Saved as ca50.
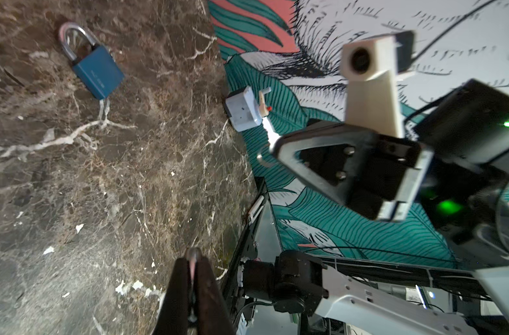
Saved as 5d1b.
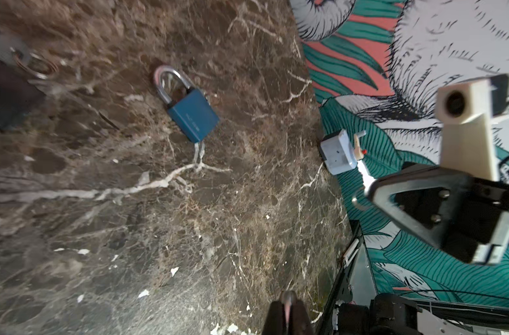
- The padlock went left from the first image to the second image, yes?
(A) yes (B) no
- (B) no
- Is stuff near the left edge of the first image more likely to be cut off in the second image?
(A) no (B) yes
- (A) no
